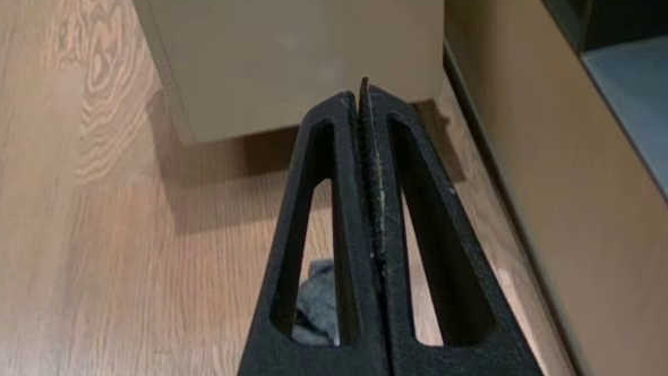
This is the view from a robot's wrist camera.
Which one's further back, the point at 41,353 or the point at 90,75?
the point at 90,75
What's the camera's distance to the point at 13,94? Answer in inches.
49.9 inches
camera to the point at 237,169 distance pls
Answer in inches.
43.7 inches
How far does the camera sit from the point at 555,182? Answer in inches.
31.8 inches
